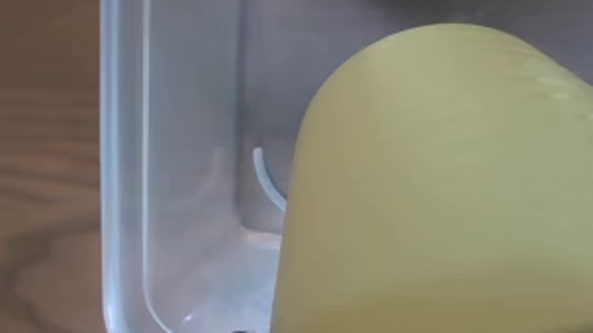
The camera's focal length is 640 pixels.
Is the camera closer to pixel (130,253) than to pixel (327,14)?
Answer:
yes
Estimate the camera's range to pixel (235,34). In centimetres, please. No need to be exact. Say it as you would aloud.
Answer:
twenty-four centimetres
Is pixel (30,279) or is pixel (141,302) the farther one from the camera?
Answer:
pixel (30,279)
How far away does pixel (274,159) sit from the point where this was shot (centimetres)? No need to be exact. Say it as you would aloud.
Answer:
twenty-five centimetres
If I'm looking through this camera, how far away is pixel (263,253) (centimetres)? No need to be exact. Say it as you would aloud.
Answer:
twenty-five centimetres
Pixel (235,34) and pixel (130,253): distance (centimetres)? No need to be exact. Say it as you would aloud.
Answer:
eleven centimetres
